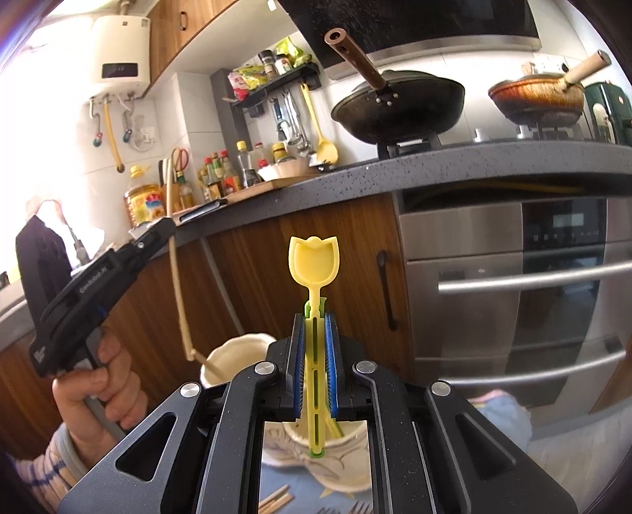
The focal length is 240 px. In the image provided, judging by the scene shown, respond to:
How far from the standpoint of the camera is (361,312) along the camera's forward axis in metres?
0.451

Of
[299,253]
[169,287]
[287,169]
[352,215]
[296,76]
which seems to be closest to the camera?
[299,253]

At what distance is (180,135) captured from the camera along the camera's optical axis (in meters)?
0.851

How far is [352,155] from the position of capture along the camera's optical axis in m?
0.883

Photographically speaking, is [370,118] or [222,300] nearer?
[370,118]

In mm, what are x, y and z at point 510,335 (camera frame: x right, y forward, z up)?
(350, 320, -134)

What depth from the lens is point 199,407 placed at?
59mm

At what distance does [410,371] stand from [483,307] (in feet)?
0.686

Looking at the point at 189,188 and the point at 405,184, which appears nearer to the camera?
the point at 405,184

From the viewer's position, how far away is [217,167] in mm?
862

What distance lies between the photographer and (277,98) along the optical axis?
852 mm

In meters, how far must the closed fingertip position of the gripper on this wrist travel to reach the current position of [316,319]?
0.014

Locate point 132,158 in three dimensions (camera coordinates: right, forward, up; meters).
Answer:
(-0.844, 0.802, 0.469)

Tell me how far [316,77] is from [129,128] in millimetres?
882

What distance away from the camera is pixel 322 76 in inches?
30.68

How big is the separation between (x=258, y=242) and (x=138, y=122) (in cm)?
101.4

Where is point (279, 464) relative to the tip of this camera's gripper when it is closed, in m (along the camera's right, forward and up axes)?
(-0.043, 0.070, -0.190)

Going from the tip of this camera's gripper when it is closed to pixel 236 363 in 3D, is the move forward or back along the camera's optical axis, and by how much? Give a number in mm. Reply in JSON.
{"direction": "forward", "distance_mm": 104}

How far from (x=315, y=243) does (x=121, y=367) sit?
198 millimetres

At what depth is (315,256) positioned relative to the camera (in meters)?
0.123

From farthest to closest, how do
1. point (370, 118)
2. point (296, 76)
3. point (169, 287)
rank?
point (296, 76) → point (169, 287) → point (370, 118)

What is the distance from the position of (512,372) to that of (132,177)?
1339mm

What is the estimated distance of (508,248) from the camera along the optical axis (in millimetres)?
282

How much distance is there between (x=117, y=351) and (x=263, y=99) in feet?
3.574

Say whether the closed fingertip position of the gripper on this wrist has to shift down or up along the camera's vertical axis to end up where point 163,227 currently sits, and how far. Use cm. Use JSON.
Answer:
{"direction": "up", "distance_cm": 6.5}

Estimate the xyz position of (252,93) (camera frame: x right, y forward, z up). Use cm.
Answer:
(-26.9, 81.6, 69.8)

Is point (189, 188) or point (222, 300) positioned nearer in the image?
point (222, 300)
